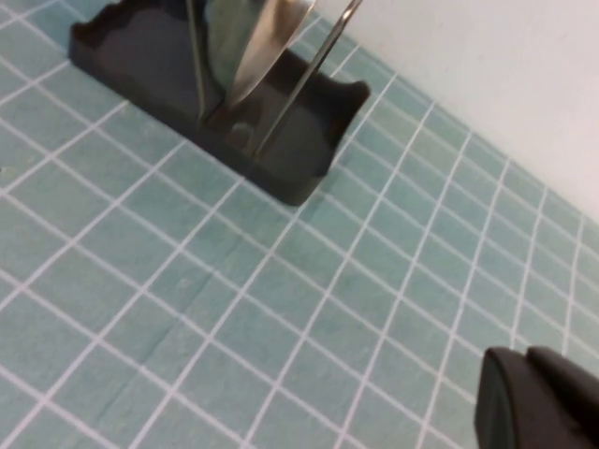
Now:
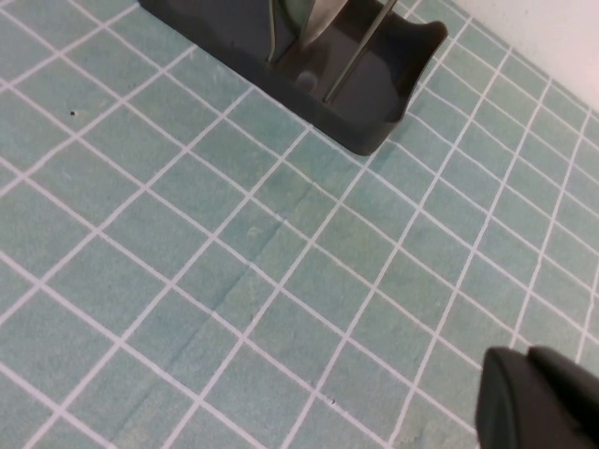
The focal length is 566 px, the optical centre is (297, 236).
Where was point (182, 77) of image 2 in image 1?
[112, 132]
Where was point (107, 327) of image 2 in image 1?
[31, 385]
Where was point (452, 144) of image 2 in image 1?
[378, 194]
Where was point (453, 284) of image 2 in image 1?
[380, 330]
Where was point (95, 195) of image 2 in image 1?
[21, 251]
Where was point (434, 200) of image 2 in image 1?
[362, 248]
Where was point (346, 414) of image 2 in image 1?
out of view
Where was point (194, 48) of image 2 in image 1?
[125, 103]
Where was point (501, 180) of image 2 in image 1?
[424, 227]
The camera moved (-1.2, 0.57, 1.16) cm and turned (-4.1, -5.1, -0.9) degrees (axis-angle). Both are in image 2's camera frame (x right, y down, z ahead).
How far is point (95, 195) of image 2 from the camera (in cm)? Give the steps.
In image 1: (21, 251)
Lens distortion: small
Without the rotation = (21, 251) rotated by (4.1, 5.1, 0.9) degrees = (81, 207)
Shift in x = 81 - 95 = -14 px
Pixels from centre = 81 - 297 = -216 px
Depth = (focal length * move right - pixels from centre * move ahead) / shift = (566 * (-1.2) - (-216) * 1.16) / (-14) = (-679.2 - (-250.56)) / (-14) = -428.64 / (-14) = 30.6 cm
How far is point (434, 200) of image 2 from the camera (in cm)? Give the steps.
In image 1: (362, 248)
Lens distortion: small
Without the rotation = (362, 248) rotated by (4.1, 5.1, 0.9) degrees = (414, 209)
Shift in x = 414 - 434 = -20 px
Pixels from centre = 414 - 297 = 117 px
Depth = (focal length * move right - pixels from centre * move ahead) / shift = (566 * (-1.2) - 117 * 1.16) / (-20) = (-679.2 - 135.72) / (-20) = -814.92 / (-20) = 40.7 cm
